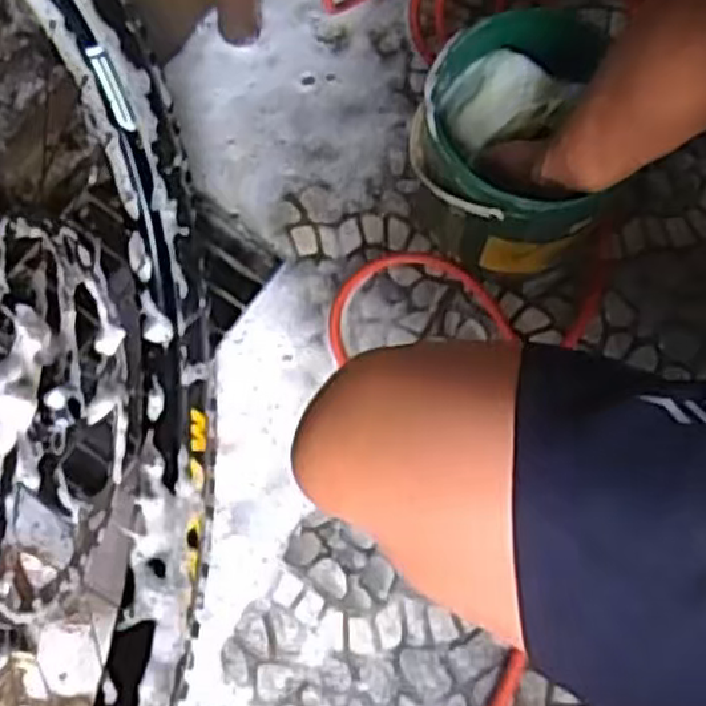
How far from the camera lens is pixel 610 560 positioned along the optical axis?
511 millimetres

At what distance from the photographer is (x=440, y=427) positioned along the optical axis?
53.6 centimetres

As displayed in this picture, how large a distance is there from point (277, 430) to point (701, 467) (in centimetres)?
41.4

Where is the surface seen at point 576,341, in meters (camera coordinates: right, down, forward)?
(0.198, -0.015, 0.849)

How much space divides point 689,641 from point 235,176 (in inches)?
22.41

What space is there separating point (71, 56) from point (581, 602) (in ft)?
1.577

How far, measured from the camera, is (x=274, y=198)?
34.85 inches

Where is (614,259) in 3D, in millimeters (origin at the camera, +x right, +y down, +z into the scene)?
(238, -88, 857)

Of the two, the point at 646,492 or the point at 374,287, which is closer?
the point at 646,492

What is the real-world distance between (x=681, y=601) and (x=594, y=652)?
6.2cm

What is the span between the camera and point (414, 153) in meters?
0.777

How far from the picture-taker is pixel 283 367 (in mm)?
850

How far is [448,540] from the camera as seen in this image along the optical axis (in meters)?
0.545

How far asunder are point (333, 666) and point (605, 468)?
36.4 centimetres

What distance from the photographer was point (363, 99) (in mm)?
903

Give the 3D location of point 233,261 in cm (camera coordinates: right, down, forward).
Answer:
(-11.5, -9.0, 89.6)

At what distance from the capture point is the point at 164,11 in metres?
0.876

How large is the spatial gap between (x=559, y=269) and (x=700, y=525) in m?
0.384

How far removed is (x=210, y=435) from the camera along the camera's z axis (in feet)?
2.646
